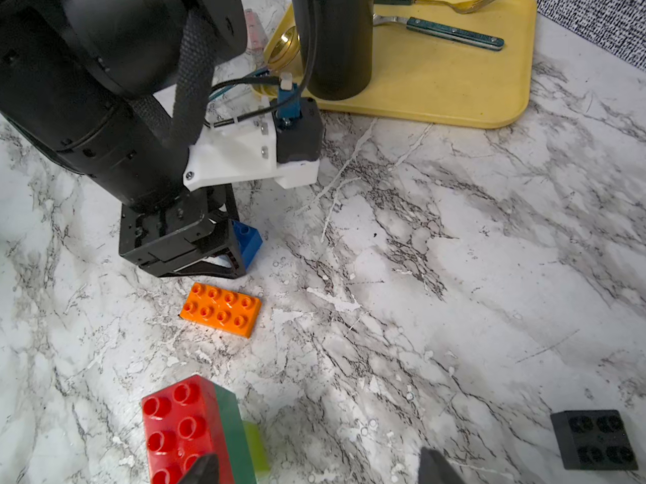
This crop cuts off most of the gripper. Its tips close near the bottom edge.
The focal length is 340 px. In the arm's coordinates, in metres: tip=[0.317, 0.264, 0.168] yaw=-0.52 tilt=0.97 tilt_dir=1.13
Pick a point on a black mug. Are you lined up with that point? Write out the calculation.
Black mug: pixel (329, 77)
Going straight down, the gripper lands at: (342, 480)
Error right in the picture: about -0.003 m
Error up in the picture: about 0.363 m
Picture right, in the arm's axes = (cos(yaw), sin(yaw)) = (cos(-0.52), sin(-0.52)) = (0.868, -0.497)
Picture up, in the arm's axes = (-sin(yaw), cos(yaw)) = (0.497, 0.868)
Move = error right * picture right + error up * picture up = -0.003 * (0.868, -0.497) + 0.363 * (0.497, 0.868) = (0.178, 0.317) m
Target = tip + move = (0.317, 0.264) + (0.178, 0.317) = (0.495, 0.581) m
Distance to move = sqrt(0.178^2 + 0.317^2) = 0.364 m
Lined up (within 0.02 m)? 0.364 >= 0.02, so no
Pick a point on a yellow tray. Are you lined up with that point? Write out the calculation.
Yellow tray: pixel (436, 80)
Going straight down, the gripper lands at: (342, 480)
Error right in the picture: about 0.118 m
Error up in the picture: about 0.375 m
Picture right, in the arm's axes = (cos(yaw), sin(yaw)) = (cos(-0.52), sin(-0.52)) = (0.868, -0.497)
Picture up, in the arm's axes = (-sin(yaw), cos(yaw)) = (0.497, 0.868)
Move = error right * picture right + error up * picture up = 0.118 * (0.868, -0.497) + 0.375 * (0.497, 0.868) = (0.289, 0.267) m
Target = tip + move = (0.317, 0.264) + (0.289, 0.267) = (0.606, 0.531) m
Distance to move = sqrt(0.289^2 + 0.267^2) = 0.393 m
Lined up (within 0.02 m)? 0.393 >= 0.02, so no
